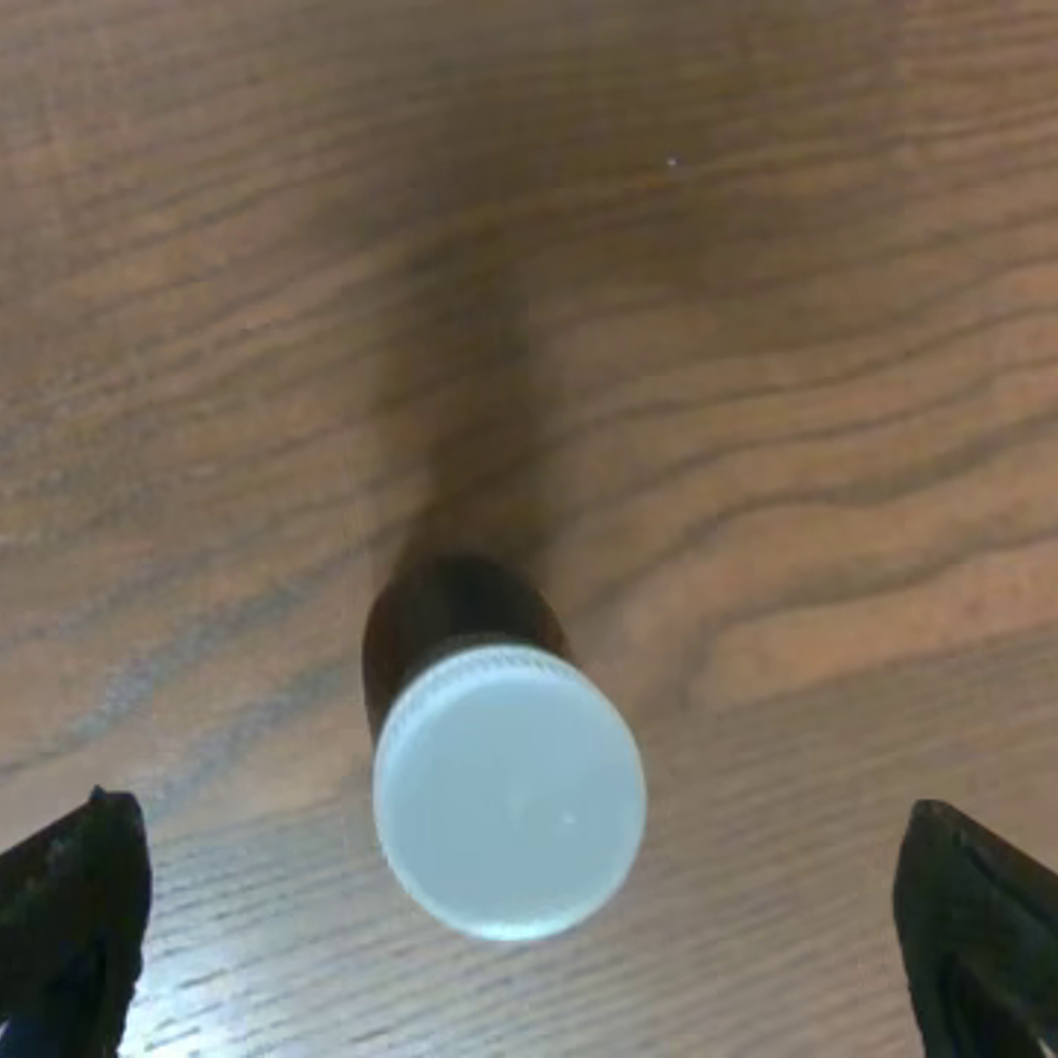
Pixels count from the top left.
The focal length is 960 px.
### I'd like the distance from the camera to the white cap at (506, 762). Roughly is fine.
I'd say 10 cm.

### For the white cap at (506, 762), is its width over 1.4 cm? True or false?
true

